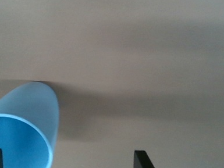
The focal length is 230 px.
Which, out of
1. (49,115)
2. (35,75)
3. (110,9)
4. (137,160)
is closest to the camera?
(137,160)

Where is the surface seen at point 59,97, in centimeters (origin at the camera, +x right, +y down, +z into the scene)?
(-6.8, 1.8, 28.9)

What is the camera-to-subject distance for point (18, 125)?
0.880 feet

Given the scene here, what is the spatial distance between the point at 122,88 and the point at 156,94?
44mm

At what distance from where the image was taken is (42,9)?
0.806 feet

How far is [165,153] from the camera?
33.3cm

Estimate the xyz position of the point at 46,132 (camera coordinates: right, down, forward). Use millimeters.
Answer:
(-58, 43, 197)

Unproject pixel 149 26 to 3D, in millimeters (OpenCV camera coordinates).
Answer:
(42, -66, 262)

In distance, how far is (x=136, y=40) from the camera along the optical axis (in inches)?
10.53

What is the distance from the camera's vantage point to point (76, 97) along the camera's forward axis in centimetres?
29.0

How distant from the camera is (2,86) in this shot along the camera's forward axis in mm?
277

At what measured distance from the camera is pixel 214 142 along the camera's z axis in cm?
33.0

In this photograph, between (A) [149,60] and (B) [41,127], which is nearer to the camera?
(B) [41,127]

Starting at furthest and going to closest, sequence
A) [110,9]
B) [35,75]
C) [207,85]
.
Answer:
1. [207,85]
2. [35,75]
3. [110,9]

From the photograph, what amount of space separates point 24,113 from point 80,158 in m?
0.16

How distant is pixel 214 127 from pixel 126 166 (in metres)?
0.13

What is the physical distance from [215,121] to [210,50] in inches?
3.90

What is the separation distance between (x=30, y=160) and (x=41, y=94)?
0.07 meters

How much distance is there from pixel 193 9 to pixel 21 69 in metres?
0.21

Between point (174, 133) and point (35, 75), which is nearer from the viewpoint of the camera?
point (35, 75)

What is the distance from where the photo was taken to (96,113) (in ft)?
0.99

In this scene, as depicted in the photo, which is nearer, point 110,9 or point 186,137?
point 110,9

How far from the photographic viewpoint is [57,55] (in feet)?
0.88
